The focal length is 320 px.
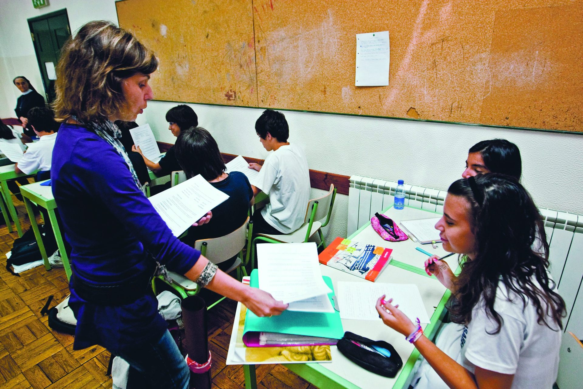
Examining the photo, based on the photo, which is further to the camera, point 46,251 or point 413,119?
point 46,251

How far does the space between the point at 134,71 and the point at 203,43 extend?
7.62 ft

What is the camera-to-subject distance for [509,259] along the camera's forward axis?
0.81 meters

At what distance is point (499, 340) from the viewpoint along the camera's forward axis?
2.41 ft

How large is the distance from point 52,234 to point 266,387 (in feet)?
7.80

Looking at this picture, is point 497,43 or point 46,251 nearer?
point 497,43

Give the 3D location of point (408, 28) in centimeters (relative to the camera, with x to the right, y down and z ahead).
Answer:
(69, -97, 187)

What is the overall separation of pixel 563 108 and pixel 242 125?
2239mm

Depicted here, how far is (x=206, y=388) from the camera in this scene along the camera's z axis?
1256mm

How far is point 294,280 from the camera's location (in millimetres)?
907

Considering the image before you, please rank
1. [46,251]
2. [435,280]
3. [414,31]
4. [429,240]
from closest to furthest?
[435,280], [429,240], [414,31], [46,251]

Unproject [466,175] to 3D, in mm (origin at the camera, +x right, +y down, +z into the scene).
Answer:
(822, -90, 1489)

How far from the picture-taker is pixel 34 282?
8.30ft

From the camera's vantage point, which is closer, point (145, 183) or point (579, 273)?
point (579, 273)

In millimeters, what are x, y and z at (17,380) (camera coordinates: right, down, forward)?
(-1468, 992, 1699)

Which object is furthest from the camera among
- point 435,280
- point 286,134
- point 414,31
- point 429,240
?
point 286,134

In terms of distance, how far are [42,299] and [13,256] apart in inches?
27.4

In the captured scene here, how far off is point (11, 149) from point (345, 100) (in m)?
3.04

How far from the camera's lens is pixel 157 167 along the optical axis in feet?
9.30

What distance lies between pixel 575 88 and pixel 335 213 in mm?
1609

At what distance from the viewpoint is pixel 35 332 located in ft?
6.64

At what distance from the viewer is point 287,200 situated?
2.26 m

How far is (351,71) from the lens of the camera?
212cm
